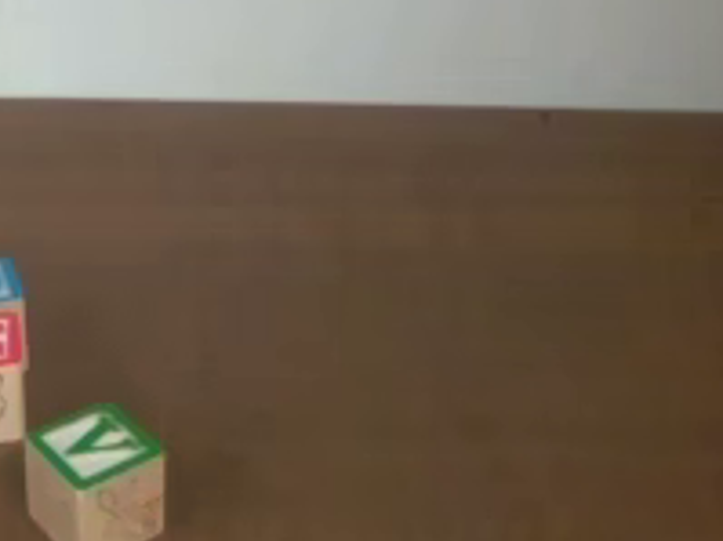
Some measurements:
What's the distance to point (441,404) from the camera position? Answer in a sentence.

From the viewpoint of this photo, point (441,404) is 415 millimetres away.

I'd like to know which is nearer the camera: point (604,397) or point (579,56). Answer in a sentence.

In the comparison between point (604,397) and point (579,56), the closer to the camera is point (604,397).

is point (597,433) further away than 500 millimetres from cam

No.

